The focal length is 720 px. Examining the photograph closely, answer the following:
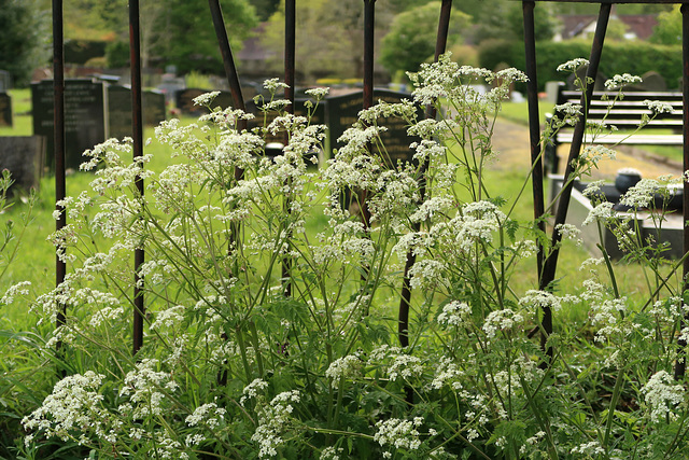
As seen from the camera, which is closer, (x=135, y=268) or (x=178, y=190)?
(x=178, y=190)

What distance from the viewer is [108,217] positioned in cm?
227

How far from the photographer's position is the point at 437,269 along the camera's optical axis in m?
2.06

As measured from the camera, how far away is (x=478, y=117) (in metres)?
2.27

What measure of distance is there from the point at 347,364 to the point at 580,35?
8255cm

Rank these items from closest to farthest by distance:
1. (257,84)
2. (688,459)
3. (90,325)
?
(688,459), (90,325), (257,84)

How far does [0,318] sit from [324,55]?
1615 inches

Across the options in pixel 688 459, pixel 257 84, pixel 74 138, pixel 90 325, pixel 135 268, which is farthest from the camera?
pixel 257 84

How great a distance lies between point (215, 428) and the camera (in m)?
2.26

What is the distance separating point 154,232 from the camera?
2.52 metres

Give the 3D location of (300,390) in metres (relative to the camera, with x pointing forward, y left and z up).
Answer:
(2.52, 0.15, -0.56)

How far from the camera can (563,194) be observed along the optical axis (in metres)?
2.69

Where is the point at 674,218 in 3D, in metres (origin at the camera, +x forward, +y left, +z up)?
(8.12, -3.71, 0.13)

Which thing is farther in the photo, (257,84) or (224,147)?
(257,84)

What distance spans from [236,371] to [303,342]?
25 cm

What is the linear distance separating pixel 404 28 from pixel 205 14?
42.1 ft

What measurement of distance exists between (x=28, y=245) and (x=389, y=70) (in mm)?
42047

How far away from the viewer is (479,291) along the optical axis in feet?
6.72

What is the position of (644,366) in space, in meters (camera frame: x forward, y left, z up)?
(2.24, -0.93, -0.42)

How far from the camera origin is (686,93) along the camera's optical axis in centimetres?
269

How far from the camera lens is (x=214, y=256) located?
221cm

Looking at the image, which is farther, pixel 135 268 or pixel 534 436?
pixel 135 268

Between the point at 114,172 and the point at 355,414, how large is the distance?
108 cm
